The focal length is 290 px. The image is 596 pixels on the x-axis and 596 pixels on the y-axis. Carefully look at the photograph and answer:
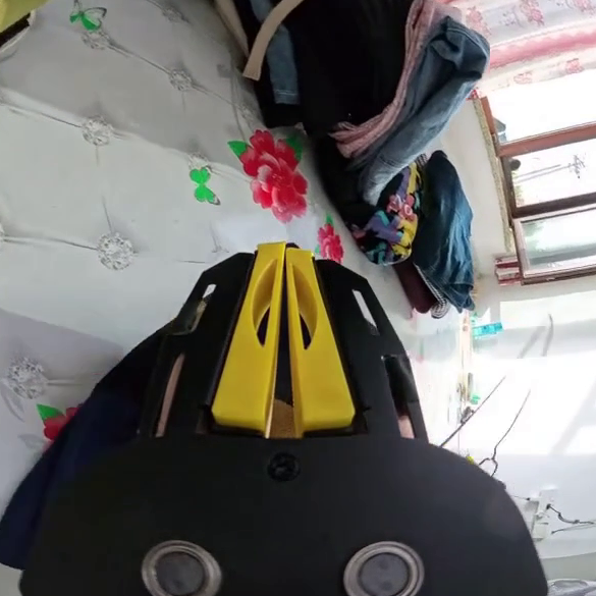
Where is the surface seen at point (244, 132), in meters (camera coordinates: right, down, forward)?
(-0.078, -0.234, 0.360)

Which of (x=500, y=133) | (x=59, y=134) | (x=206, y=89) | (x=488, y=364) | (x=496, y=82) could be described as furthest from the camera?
(x=488, y=364)

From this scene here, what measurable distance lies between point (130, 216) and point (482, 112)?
1.900 meters

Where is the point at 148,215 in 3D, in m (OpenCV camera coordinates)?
(-0.152, -0.079, 0.257)

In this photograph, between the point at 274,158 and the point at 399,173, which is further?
the point at 399,173

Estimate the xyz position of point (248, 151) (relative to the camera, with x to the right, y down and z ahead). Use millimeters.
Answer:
(-71, -206, 366)

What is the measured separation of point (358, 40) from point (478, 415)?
224.1cm

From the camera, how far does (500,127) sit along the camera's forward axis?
146.6cm

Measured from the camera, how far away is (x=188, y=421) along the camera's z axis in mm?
64

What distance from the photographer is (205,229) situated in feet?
1.023

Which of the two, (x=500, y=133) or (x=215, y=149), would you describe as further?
(x=500, y=133)

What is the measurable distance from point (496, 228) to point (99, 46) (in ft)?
8.055

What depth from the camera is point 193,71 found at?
28.5 cm

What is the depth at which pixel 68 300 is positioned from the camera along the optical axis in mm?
199

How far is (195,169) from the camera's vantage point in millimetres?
299

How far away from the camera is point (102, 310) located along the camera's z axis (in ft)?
0.730

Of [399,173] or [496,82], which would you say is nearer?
[399,173]

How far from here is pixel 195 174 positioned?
0.984ft

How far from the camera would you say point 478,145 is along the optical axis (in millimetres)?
1430

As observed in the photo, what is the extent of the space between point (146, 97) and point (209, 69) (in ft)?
0.417

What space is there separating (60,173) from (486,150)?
206.4 centimetres

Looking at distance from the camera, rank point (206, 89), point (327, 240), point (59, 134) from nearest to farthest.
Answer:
point (59, 134), point (206, 89), point (327, 240)

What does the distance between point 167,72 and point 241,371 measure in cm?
37.4
